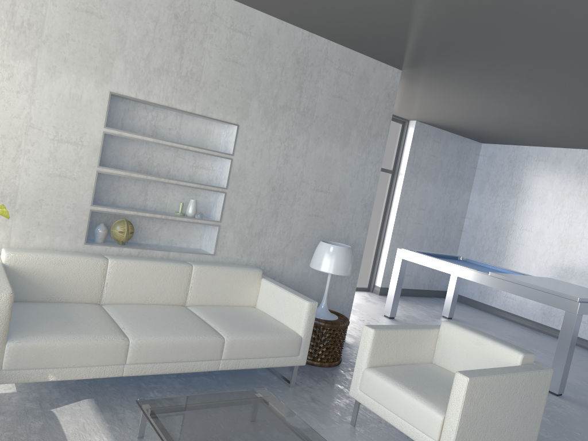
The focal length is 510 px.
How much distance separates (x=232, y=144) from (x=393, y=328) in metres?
1.75

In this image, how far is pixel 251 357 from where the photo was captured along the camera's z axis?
312cm

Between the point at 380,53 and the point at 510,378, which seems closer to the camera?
the point at 510,378

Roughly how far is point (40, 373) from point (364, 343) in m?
1.72

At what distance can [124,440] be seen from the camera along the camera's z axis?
94.0 inches

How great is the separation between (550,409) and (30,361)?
3.68 meters

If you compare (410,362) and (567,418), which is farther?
(567,418)

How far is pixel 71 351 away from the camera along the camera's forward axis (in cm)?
251

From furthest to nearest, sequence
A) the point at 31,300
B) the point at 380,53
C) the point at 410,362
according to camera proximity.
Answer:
the point at 380,53
the point at 410,362
the point at 31,300

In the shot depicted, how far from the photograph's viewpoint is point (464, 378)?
7.96ft

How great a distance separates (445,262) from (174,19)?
3584 millimetres

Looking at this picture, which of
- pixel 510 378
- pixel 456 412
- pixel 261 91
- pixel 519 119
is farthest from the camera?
pixel 519 119

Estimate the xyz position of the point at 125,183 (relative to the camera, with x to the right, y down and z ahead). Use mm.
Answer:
(-1180, -259, 3565)

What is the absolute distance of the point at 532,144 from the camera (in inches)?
280

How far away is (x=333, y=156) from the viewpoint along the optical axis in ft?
14.0

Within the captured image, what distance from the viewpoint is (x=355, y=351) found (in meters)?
4.43

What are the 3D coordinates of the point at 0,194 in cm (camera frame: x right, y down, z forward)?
(-170, -15, 296)

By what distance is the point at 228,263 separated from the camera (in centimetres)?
390

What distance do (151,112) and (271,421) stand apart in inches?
88.6

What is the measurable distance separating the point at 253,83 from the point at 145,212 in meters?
1.22

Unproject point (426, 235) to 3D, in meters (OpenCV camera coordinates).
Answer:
(1.97, 0.23, 7.59)

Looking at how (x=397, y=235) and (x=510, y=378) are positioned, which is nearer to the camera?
(x=510, y=378)

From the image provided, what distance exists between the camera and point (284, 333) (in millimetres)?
3283
